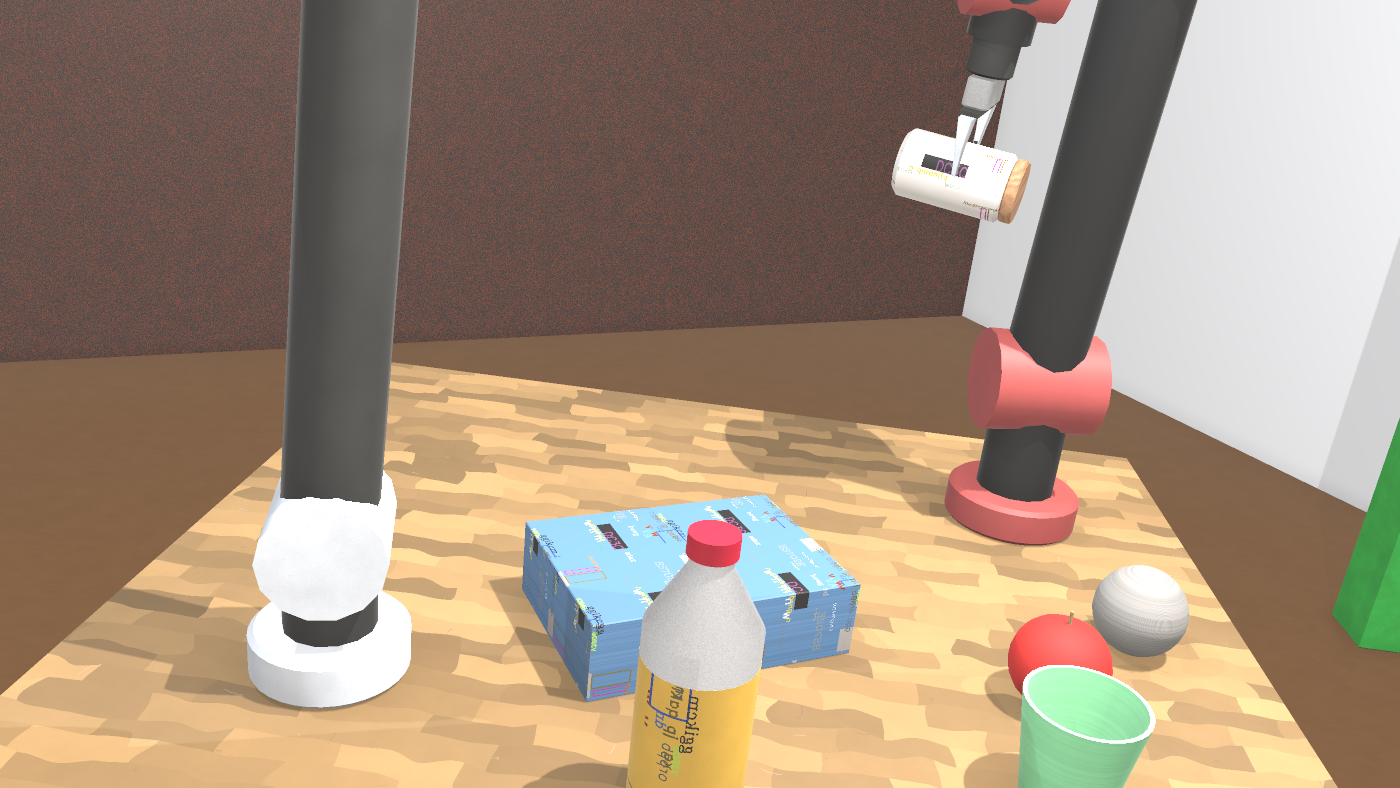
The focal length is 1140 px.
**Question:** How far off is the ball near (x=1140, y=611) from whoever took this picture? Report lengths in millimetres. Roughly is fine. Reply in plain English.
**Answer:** Maybe 872mm.

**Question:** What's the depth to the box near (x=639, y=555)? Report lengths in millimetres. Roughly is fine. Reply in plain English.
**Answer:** It's roughly 855mm from the lens.

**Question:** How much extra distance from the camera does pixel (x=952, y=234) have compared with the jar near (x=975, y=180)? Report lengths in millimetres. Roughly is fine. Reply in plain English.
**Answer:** By about 3688mm.

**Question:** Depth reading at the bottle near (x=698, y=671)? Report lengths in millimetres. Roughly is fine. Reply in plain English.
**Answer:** I'd say 610mm.

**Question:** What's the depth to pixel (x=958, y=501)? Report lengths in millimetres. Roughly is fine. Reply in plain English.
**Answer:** That's 1097mm.

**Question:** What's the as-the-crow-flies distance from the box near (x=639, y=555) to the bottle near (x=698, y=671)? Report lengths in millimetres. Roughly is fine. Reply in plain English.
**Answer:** Roughly 251mm in a straight line.

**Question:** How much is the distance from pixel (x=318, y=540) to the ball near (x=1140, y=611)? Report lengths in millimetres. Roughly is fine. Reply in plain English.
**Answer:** Around 603mm, point to point.

